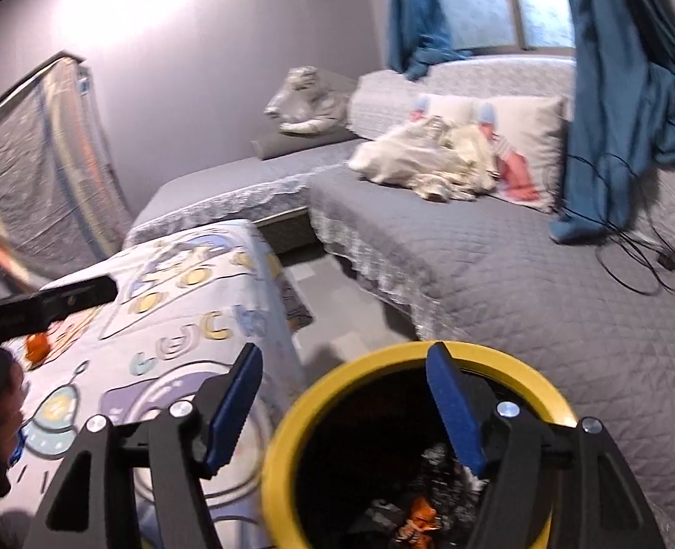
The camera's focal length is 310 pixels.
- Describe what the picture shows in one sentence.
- A gripper with blue-padded jaws is held over a yellow-rimmed bin in a living room, beside a table with a cartoon-patterned cloth and grey quilted sofas.
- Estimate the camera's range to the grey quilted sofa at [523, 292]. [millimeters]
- 486 millimetres.
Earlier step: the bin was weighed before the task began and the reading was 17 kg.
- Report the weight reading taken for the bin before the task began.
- The bin's weight reading was 17 kg.
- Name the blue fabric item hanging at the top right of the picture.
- A curtain
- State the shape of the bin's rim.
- Round
